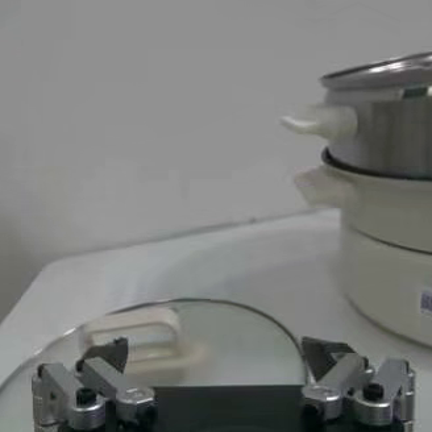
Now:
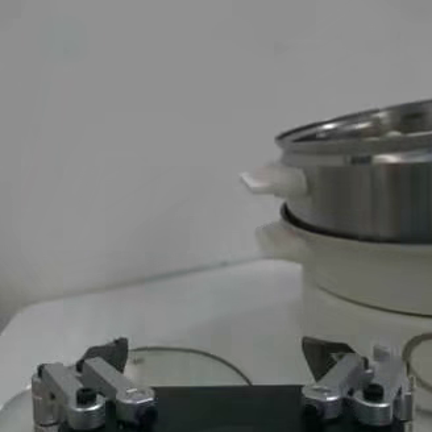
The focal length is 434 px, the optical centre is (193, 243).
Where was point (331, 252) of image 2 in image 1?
[379, 195]
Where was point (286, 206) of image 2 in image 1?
[328, 150]
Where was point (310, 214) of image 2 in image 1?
[358, 154]
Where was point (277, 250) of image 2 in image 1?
[319, 196]
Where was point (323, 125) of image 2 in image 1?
[366, 68]
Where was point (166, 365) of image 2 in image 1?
[199, 316]
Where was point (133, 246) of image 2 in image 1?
[160, 202]
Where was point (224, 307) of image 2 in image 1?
[255, 262]
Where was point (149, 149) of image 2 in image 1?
[178, 101]
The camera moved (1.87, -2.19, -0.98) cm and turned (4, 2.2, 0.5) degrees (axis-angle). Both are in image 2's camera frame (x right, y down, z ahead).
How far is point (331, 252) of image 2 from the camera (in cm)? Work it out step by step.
Match in image 1: (379, 195)
Lens distortion: small
Without the rotation = (379, 195) rotated by (-4, -2.2, -0.5) degrees = (358, 224)
Disparity in y = 224 - 252 = -28 px
Pixels from centre = 224 - 243 = -19 px
Depth = (focal length · move down - pixels from centre · move ahead) / disparity = (434 · (-2.19) - (-19) · (-0.98)) / (-28) = (-950.46 - 18.62) / (-28) = -969.08 / (-28) = 34.6 cm
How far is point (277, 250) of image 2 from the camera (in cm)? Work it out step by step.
Match in image 1: (319, 196)
Lens distortion: small
Without the rotation = (319, 196) rotated by (-4, -2.2, -0.5) degrees = (300, 226)
Disparity in y = 226 - 250 = -24 px
Pixels from centre = 226 - 243 = -17 px
Depth = (focal length · move down - pixels from centre · move ahead) / disparity = (434 · (-2.19) - (-17) · (-0.98)) / (-24) = (-950.46 - 16.66) / (-24) = -967.12 / (-24) = 40.3 cm
